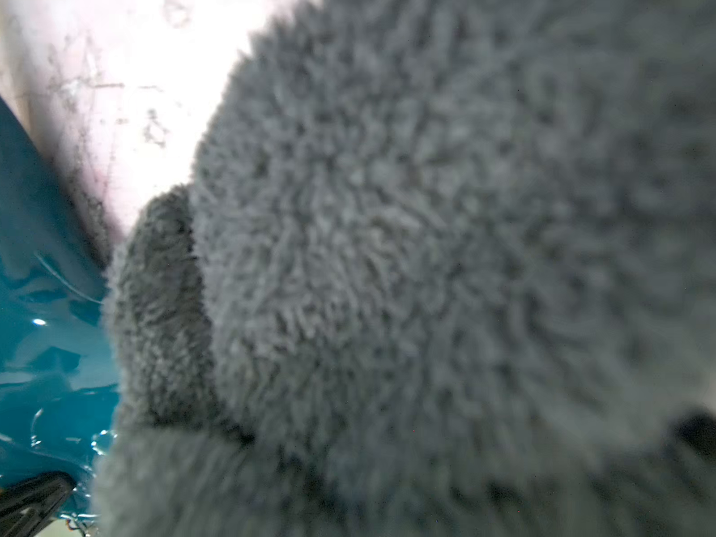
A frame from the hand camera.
Measured in 3D, the distance from the spot at pixel (190, 106) to the spot at pixel (94, 417) is 16.0 centimetres.
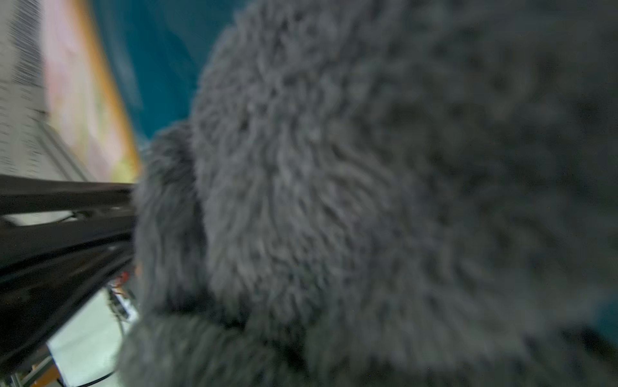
Measured in 3D, the distance from the spot at pixel (88, 296) to the spot at pixel (177, 177) is 8.0 centimetres.
